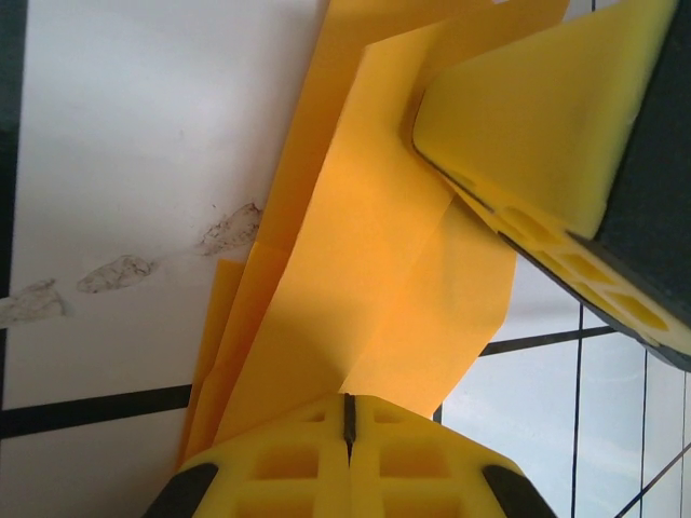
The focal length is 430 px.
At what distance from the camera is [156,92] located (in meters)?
0.070

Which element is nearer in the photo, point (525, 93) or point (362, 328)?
point (525, 93)

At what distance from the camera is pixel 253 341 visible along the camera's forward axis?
3.22 inches

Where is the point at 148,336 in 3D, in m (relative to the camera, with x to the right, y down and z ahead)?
(-0.032, 0.012, 0.070)

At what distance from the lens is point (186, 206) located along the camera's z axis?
2.91 inches

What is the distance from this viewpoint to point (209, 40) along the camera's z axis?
7.6 cm

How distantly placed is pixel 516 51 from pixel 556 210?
0.029 metres

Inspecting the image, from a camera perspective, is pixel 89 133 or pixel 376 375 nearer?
pixel 89 133

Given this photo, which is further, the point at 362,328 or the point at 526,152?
the point at 362,328

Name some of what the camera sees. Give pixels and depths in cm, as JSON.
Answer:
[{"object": "layered paper", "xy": [378, 271], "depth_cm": 9.1}]

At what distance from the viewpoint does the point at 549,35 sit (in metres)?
0.066

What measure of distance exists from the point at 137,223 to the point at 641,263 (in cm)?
7.5

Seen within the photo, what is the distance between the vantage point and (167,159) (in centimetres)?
7.2

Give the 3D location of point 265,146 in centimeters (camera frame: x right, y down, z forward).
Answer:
(-1.5, -2.3, 8.4)

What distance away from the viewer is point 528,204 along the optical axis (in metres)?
0.064

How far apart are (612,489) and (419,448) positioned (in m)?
0.211

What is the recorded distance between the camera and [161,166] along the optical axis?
0.233ft
